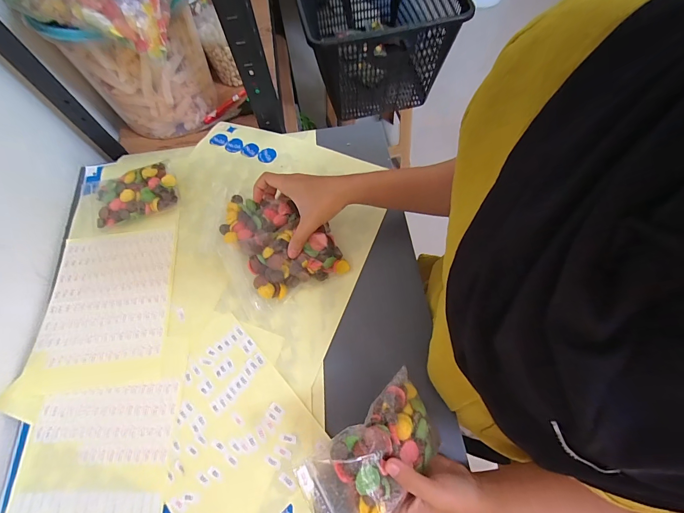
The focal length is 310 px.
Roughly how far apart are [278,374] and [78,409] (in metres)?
0.23

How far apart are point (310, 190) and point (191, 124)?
0.36 meters

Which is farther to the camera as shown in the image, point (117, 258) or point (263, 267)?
point (117, 258)

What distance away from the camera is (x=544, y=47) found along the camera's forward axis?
188 millimetres

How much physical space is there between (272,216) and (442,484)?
0.33m

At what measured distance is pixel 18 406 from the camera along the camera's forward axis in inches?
14.10

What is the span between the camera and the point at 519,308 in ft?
0.64

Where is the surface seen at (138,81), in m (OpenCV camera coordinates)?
(-0.309, -0.266, 0.475)

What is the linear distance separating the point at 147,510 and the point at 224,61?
2.212ft

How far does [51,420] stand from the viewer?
1.175ft

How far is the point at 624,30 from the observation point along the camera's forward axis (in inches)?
6.21

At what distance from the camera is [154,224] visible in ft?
1.47

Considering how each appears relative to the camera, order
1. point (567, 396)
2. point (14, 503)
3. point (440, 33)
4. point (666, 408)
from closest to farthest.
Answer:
point (666, 408) → point (567, 396) → point (14, 503) → point (440, 33)

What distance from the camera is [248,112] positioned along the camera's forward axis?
576 millimetres

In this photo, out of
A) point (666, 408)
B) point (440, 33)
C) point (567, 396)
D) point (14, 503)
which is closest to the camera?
point (666, 408)

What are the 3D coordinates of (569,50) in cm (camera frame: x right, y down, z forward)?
(12.9, -11.7, 17.7)

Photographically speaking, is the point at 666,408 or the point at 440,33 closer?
the point at 666,408

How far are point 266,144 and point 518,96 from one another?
0.39 metres

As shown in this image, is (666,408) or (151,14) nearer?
(666,408)

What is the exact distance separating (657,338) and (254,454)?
355mm

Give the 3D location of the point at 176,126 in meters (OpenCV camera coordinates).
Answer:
(-0.303, -0.237, 0.569)

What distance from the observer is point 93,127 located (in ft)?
1.59

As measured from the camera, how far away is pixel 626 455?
5.99 inches
